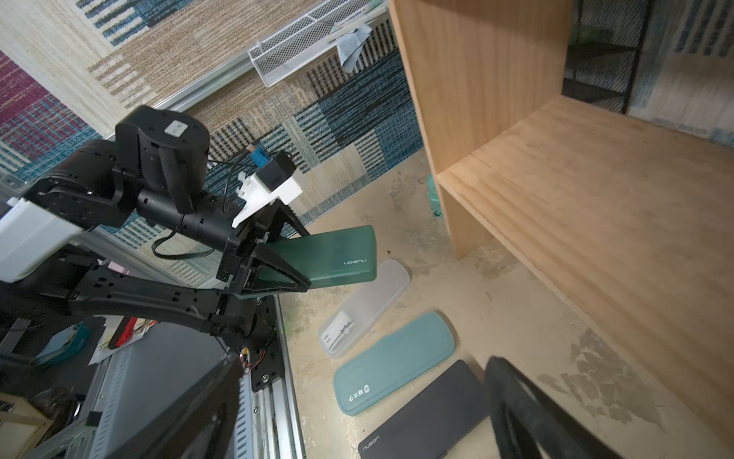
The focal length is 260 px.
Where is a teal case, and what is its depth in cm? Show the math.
Position in the image: (419, 346)
Opposite edges: (336, 397), (447, 327)
Size in the image = √((447 - 336)² + (397 - 327)²) = 131 px
True size ≈ 22.5 cm
Distance from the camera = focal length × true size / size in the image = 260 × 22.5 / 131 = 44.7 cm
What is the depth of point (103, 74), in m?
0.485
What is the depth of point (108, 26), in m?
0.456
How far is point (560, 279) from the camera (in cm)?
22.9
